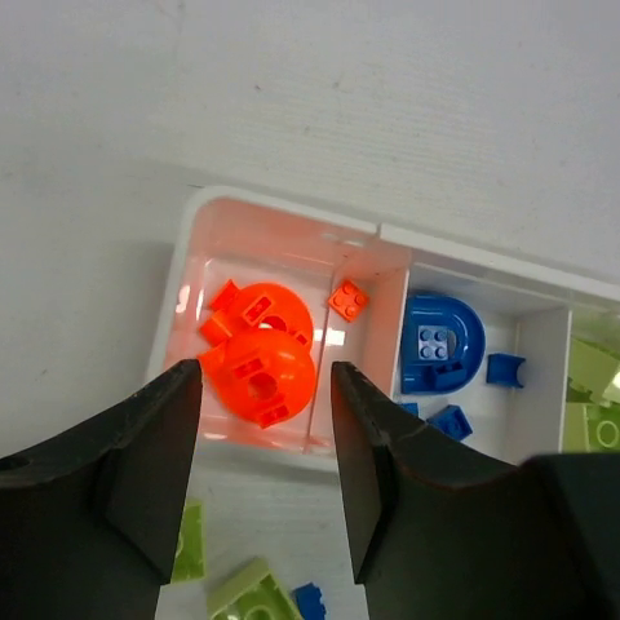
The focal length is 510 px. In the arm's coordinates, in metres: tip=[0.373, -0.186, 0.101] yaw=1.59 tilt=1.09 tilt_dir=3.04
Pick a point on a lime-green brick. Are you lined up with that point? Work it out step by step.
Lime-green brick: pixel (190, 558)
Spot straight below the gripper: (242, 385)
Gap right in the picture ≈ -0.020 m
Gap up in the picture ≈ -0.071 m
Picture right, in the arm's axes = (cos(yaw), sin(yaw)) = (cos(1.59), sin(1.59)) = (-0.019, 1.000)
Picture up, in the arm's axes = (-sin(yaw), cos(yaw)) = (-1.000, -0.019)
Move = gap right · picture right + gap up · picture up = -0.020 · (-0.019, 1.000) + (-0.071) · (-1.000, -0.019) = (0.071, -0.019) m
New position = tip + move = (0.373, -0.186) + (0.071, -0.019) = (0.444, -0.205) m
Length of the move = √(0.071² + (-0.019)²) = 0.073 m
Lined up (within 0.02 m)? 0.073 ≥ 0.02, so no
